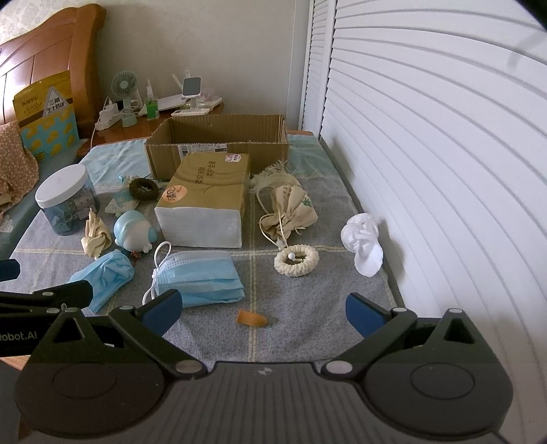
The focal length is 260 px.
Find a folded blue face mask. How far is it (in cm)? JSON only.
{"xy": [202, 277], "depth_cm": 22.5}
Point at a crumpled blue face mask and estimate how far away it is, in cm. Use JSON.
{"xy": [102, 277], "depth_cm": 22.5}
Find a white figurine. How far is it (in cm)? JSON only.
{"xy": [135, 232], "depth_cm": 26.2}
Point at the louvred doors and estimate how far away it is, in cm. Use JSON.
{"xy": [427, 153], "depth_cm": 20.7}
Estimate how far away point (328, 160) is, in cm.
46.3
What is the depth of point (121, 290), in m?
0.244
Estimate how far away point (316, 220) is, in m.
0.309
